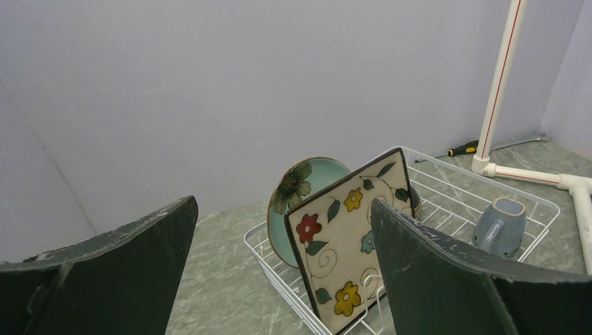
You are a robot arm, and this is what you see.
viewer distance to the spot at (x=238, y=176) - 70.3 cm.
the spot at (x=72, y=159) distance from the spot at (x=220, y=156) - 28.8 cm.
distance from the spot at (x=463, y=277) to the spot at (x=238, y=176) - 65.8 cm.
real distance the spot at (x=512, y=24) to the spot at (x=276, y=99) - 46.6 cm.
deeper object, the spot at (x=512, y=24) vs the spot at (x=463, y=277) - The spot at (x=512, y=24).
